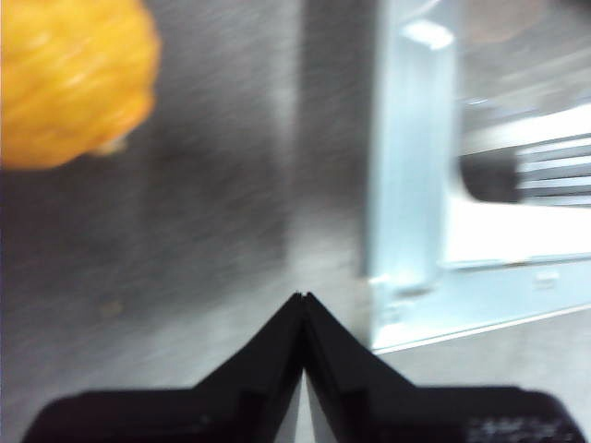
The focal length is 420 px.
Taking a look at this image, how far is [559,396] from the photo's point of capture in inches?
10.88

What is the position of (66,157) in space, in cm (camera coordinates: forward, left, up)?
(8.8, 4.9, 1.4)

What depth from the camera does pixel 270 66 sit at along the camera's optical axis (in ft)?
0.466

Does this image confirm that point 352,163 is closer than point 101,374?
No

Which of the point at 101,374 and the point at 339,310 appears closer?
the point at 101,374

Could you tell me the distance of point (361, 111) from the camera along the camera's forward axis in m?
0.165

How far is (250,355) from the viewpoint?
0.298ft

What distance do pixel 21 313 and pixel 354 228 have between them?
113 millimetres

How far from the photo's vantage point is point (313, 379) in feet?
0.335

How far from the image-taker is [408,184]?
11.1 cm

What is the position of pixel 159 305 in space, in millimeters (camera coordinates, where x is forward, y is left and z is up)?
(129, 44, -26)

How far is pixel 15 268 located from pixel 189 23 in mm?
84

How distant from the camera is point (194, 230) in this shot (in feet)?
0.436

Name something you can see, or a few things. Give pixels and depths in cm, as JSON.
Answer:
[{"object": "glossy yellow-orange vegetable", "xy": [69, 77], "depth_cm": 8.0}]

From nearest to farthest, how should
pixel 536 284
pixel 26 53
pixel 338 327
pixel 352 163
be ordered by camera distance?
pixel 26 53
pixel 338 327
pixel 536 284
pixel 352 163

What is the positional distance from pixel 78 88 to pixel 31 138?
13 millimetres

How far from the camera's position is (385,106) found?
10.7 centimetres

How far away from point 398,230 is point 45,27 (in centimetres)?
8.7
